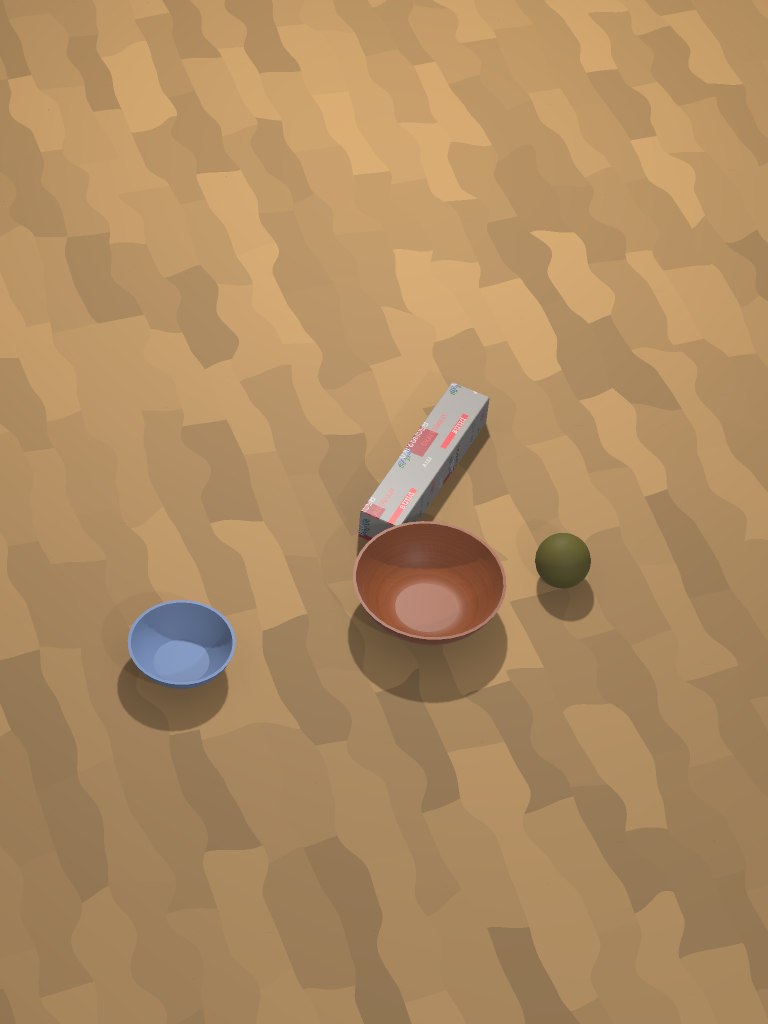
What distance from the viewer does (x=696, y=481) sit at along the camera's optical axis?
8.809ft

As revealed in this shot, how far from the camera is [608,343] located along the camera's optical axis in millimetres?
2815

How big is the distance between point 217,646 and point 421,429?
346 millimetres

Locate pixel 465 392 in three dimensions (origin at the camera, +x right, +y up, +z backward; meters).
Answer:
(0.087, 0.128, -2.693)

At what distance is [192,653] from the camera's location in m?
2.482

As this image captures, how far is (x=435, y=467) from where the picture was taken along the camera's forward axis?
2.618 m

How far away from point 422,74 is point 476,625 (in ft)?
2.912

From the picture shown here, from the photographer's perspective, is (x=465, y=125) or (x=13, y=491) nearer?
(x=13, y=491)

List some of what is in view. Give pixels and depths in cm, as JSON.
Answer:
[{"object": "ball", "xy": [563, 560], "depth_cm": 253.3}, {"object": "box", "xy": [425, 461], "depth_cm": 262.3}]

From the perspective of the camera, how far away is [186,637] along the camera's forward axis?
2.493 metres

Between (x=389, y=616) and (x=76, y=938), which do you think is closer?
(x=76, y=938)

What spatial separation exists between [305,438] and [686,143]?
0.686 m

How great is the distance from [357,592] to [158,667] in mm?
209

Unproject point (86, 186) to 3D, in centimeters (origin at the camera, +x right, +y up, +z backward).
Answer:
(-34.6, 37.9, -293.0)

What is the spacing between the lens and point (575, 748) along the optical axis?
2.441 meters

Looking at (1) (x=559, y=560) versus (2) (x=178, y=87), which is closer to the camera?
(1) (x=559, y=560)

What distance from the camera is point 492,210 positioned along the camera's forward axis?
9.674ft

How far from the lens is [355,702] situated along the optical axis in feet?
8.073
